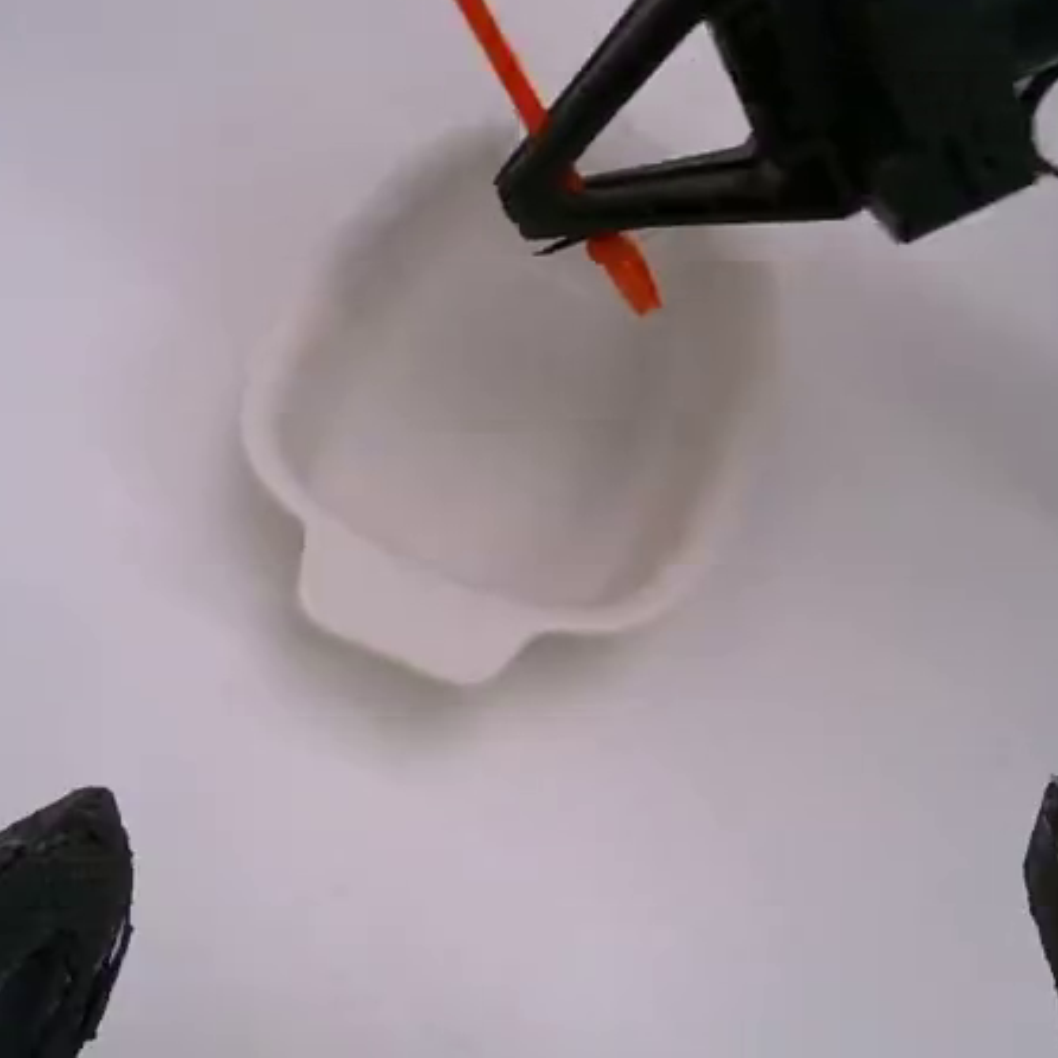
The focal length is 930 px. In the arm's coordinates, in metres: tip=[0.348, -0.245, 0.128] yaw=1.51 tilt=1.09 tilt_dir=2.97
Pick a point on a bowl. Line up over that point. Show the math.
Bowl: at (499, 466)
Spot straight below the gripper: (447, 1015)
Gap right in the picture ≈ 0.003 m
Gap up in the picture ≈ 0.160 m
Picture right, in the arm's axes = (cos(yaw), sin(yaw)) = (cos(1.51), sin(1.51)) = (0.061, 0.998)
Picture up, in the arm's axes = (-sin(yaw), cos(yaw)) = (-0.998, 0.061)
Move = gap right × picture right + gap up × picture up = 0.003 × (0.061, 0.998) + 0.160 × (-0.998, 0.061) = (-0.159, 0.013) m
Target = tip + move = (0.348, -0.245) + (-0.159, 0.013) = (0.189, -0.232) m
Length of the move = √((-0.159)² + 0.013²) = 0.160 m
Lined up to begin with (within 0.02 m)? 0.160 ≥ 0.02, so no
